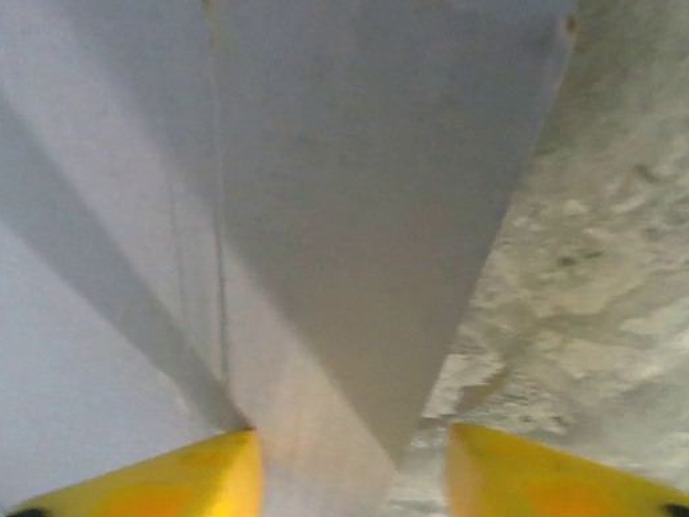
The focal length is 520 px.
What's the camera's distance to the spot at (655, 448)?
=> 10.0cm
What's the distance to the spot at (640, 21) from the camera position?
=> 6.3cm
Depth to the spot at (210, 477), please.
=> 7.2cm
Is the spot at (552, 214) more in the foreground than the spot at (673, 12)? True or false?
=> False
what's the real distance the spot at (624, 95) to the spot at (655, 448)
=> 7.0cm
